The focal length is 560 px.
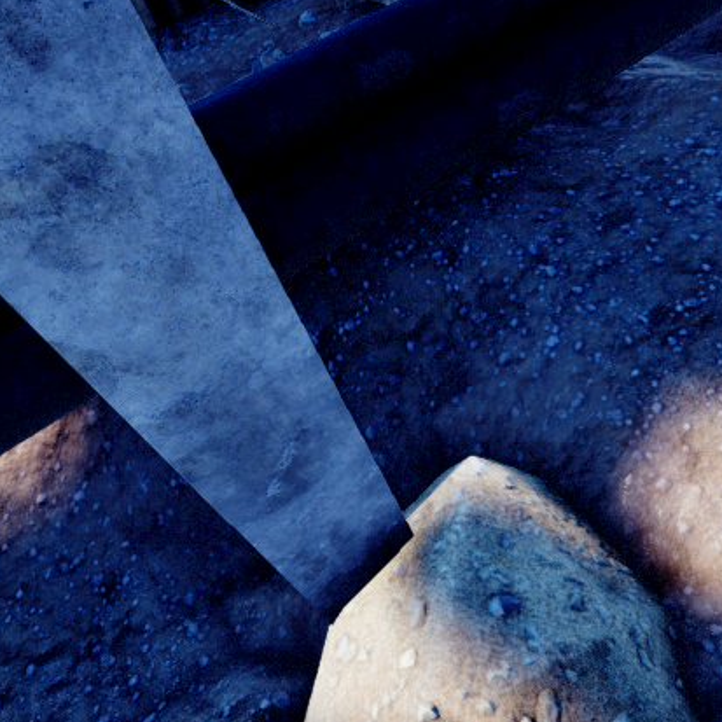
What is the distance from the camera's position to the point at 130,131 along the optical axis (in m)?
1.28

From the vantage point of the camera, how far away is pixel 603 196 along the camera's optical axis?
4.70 metres

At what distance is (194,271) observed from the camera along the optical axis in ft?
5.14

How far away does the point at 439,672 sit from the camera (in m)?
2.29

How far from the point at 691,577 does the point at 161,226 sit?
342 cm

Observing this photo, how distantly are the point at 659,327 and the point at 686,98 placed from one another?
2.96 m

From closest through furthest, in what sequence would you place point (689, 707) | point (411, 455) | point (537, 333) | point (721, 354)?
point (689, 707)
point (721, 354)
point (537, 333)
point (411, 455)

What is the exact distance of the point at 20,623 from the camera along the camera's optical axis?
4.92 metres

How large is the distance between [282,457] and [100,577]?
3.64 metres

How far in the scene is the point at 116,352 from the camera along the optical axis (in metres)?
1.59

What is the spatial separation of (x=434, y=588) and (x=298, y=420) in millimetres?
1083

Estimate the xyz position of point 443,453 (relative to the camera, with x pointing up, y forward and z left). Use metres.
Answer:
(-0.71, 4.54, -0.66)

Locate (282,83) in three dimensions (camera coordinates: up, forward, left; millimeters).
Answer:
(1980, 3792, 556)

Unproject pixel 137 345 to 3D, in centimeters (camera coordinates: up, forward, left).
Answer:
(5, 161, 63)

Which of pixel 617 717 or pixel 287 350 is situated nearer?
pixel 287 350

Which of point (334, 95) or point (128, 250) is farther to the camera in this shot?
point (334, 95)

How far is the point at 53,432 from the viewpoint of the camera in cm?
544

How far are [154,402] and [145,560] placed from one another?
3.74 meters

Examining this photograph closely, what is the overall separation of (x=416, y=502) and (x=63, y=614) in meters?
3.13

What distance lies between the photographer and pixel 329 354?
16.7ft

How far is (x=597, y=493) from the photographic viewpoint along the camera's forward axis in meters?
3.73

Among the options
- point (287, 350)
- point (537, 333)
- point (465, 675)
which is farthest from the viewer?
point (537, 333)
